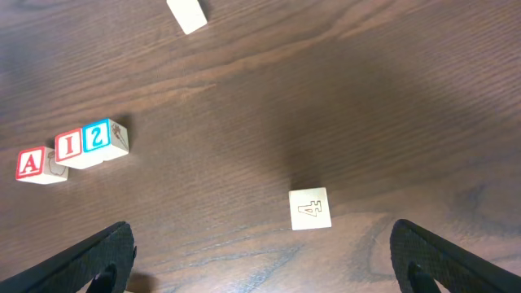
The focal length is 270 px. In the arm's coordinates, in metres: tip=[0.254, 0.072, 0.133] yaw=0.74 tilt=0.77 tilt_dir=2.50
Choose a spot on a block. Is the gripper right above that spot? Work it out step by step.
Block: pixel (38, 170)
Spot straight below the gripper: (288, 238)
Offset right in the image ≈ -0.238 m
Offset up in the image ≈ 0.059 m
Image right, in the arm's axes = (cos(yaw), sin(yaw)) = (cos(0.74), sin(0.74)) = (0.738, 0.674)
Image up, in the arm's axes = (-sin(yaw), cos(yaw)) = (-0.674, 0.738)
Move = offset right × image right + offset up × image up = -0.238 × (0.738, 0.674) + 0.059 × (-0.674, 0.738) = (-0.215, -0.117) m
Goal = tip + move = (0.254, 0.072) + (-0.215, -0.117) = (0.039, -0.045) m
Length of the move = √((-0.215)² + (-0.117)²) = 0.245 m
Lined up (within 0.02 m)? 0.245 ≥ 0.02, so no
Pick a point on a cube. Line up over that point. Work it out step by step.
Cube: pixel (73, 158)
Spot straight below the gripper: (288, 238)
Offset right in the image ≈ -0.203 m
Offset up in the image ≈ 0.071 m
Image right, in the arm's axes = (cos(yaw), sin(yaw)) = (cos(0.74), sin(0.74)) = (0.738, 0.674)
Image up, in the arm's axes = (-sin(yaw), cos(yaw)) = (-0.674, 0.738)
Move = offset right × image right + offset up × image up = -0.203 × (0.738, 0.674) + 0.071 × (-0.674, 0.738) = (-0.198, -0.084) m
Goal = tip + move = (0.254, 0.072) + (-0.198, -0.084) = (0.056, -0.012) m
Length of the move = √((-0.198)² + (-0.084)²) = 0.215 m
Lined up before moving (within 0.02 m)? 0.215 ≥ 0.02, so no
